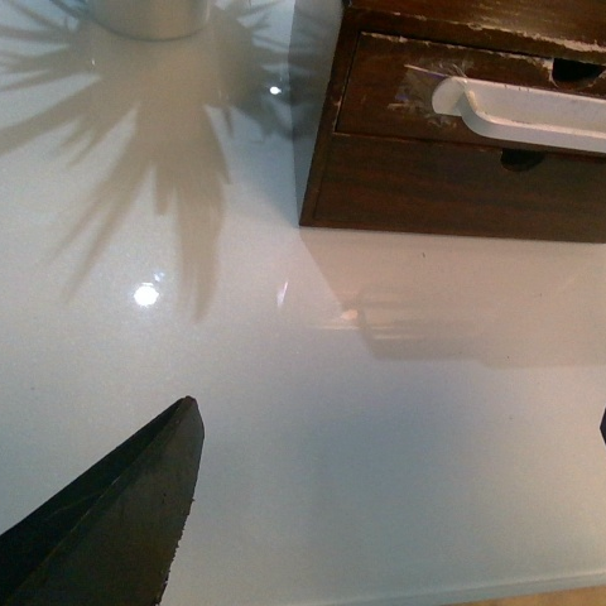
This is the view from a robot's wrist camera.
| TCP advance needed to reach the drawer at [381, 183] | 33.7 cm |
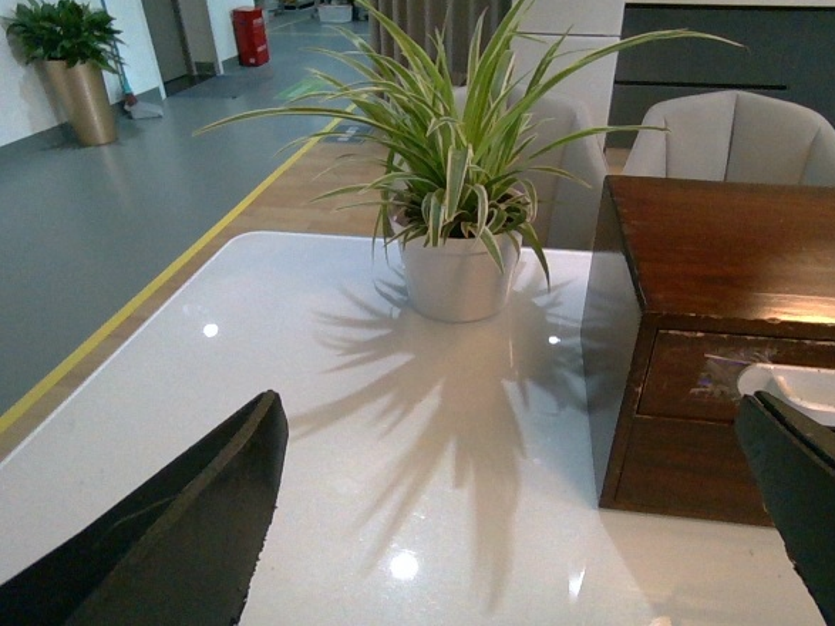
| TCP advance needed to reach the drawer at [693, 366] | 23.2 cm |
